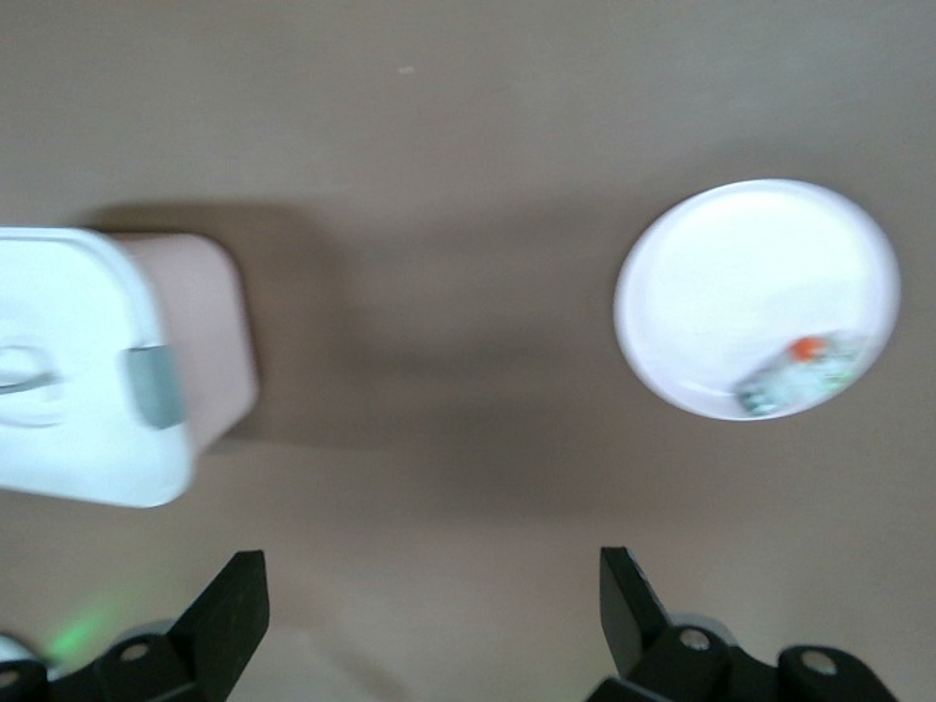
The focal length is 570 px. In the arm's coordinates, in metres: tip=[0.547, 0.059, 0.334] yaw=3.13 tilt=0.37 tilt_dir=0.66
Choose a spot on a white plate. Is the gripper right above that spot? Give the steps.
White plate: pixel (752, 266)
Spot straight below the gripper: (573, 292)
Gap right in the image ≈ 0.132 m
Gap up in the image ≈ 0.029 m
Image right, in the arm's axes = (cos(yaw), sin(yaw)) = (cos(3.13), sin(3.13)) = (-1.000, 0.012)
Image up, in the arm's axes = (-sin(yaw), cos(yaw)) = (-0.012, -1.000)
Move = gap right × image right + gap up × image up = 0.132 × (-1.000, 0.012) + 0.029 × (-0.012, -1.000) = (-0.132, -0.027) m
New position = tip + move = (0.547, 0.059) + (-0.132, -0.027) = (0.415, 0.032) m
Length of the move = √((-0.132)² + (-0.027)²) = 0.135 m
Lined up (within 0.02 m)? 0.135 ≥ 0.02, so no
